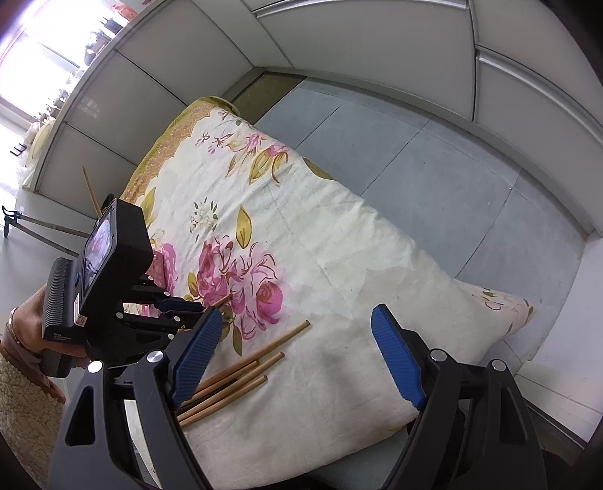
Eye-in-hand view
From where this photo was taken, how far away is the spot at (462, 125)? Use inches. Format: JSON
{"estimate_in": 16}
Let me check the distance from the spot at (424, 366) to the spot at (164, 107). Use inches. Format: JSON
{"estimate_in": 50}
Of the spot at (164, 107) and the spot at (270, 184), which is a longer way from the camera? Format: JSON
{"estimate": "spot at (164, 107)"}
